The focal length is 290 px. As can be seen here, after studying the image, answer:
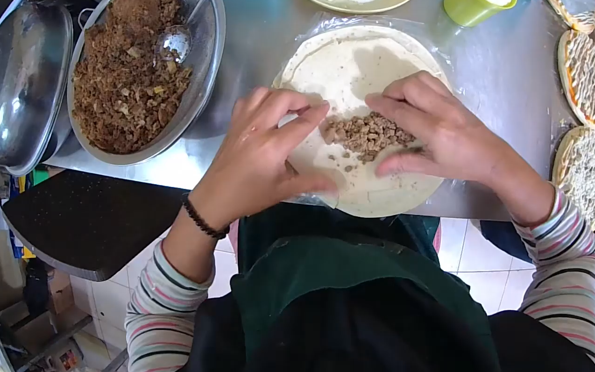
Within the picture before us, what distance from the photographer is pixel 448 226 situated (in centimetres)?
104.1

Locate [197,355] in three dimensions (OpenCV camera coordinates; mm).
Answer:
(-86, 137, 195)

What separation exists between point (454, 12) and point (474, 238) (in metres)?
1.00

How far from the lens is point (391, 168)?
25.4 centimetres

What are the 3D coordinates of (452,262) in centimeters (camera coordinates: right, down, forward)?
(64.5, 33.6, 106.1)

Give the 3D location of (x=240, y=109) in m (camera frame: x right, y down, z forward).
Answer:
(-0.051, -0.066, 0.242)

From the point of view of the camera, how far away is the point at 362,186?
27.8cm

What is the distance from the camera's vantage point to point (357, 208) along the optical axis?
0.945 ft

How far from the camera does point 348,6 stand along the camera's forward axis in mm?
300

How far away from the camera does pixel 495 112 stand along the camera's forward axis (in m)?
0.36

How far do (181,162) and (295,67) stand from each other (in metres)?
0.19

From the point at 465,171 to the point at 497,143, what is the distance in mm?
43

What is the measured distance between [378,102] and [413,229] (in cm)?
28.1

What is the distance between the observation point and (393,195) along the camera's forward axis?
27.7 cm

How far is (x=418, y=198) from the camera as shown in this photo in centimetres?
27.9

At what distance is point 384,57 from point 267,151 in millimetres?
154

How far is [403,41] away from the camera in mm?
257

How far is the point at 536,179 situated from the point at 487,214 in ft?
0.54
